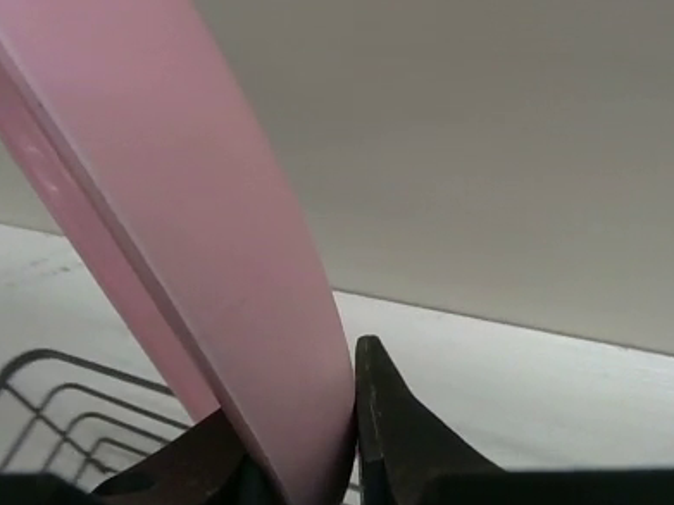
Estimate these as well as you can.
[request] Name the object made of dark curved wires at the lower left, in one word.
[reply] Rack
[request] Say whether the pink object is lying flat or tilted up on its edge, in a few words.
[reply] Tilted up on its edge
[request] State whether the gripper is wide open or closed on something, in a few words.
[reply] Closed on the pink object
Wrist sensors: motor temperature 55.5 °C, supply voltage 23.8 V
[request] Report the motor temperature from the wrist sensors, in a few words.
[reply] 55.5 °C
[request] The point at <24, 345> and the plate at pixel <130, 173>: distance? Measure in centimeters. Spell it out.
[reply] Fifty-two centimetres.
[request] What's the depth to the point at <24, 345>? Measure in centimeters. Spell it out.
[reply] Fifty-three centimetres.
